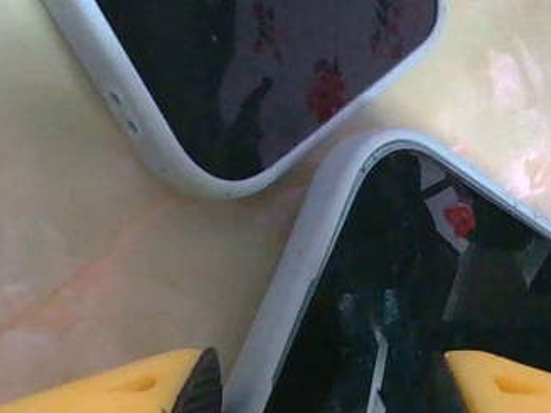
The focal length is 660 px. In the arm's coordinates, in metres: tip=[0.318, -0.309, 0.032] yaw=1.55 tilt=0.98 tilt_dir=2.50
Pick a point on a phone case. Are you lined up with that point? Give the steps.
Phone case: at (288, 305)
Spot straight below the gripper: (305, 339)
Error right in the image ~ -0.003 m
Error up in the image ~ 0.005 m
Image right, in the arm's axes = (cos(yaw), sin(yaw)) = (cos(1.55), sin(1.55)) = (0.021, 1.000)
Image up, in the arm's axes = (-sin(yaw), cos(yaw)) = (-1.000, 0.021)
Move = error right * image right + error up * image up = -0.003 * (0.021, 1.000) + 0.005 * (-1.000, 0.021) = (-0.005, -0.003) m
New position = tip + move = (0.318, -0.309) + (-0.005, -0.003) = (0.313, -0.312) m
Distance to move = sqrt((-0.005)**2 + (-0.003)**2) = 0.006 m
Lined up (within 0.02 m)? 0.006 < 0.02, so yes
